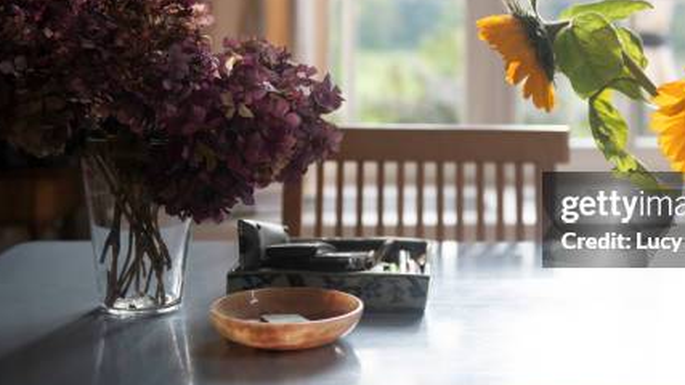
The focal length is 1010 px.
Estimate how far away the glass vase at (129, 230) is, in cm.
119.8
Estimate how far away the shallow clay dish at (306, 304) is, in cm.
113.8
